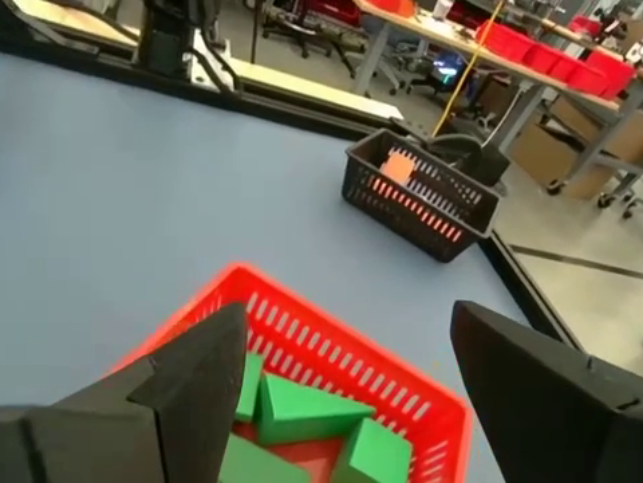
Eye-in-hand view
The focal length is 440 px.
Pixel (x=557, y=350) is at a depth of 0.077 metres.
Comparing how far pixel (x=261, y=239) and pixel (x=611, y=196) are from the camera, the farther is pixel (x=611, y=196).
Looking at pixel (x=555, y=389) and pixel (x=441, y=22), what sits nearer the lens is pixel (x=555, y=389).
